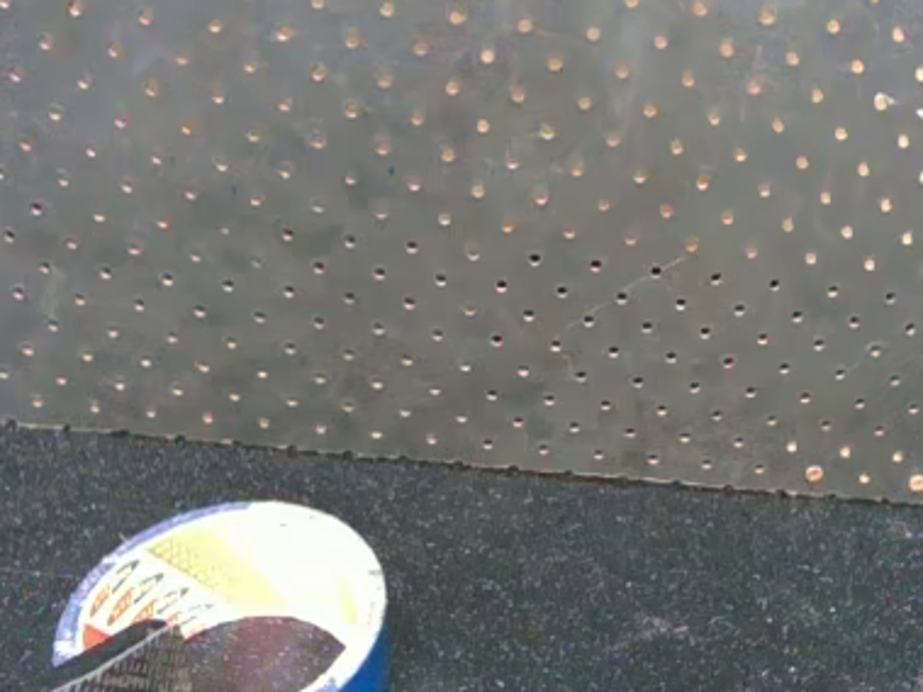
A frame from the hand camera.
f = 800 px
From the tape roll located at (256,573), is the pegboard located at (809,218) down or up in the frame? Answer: up
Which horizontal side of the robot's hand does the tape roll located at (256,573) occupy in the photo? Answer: left
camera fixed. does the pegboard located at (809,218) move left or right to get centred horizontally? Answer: left
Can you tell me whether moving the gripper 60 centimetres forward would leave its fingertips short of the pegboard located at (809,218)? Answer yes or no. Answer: no
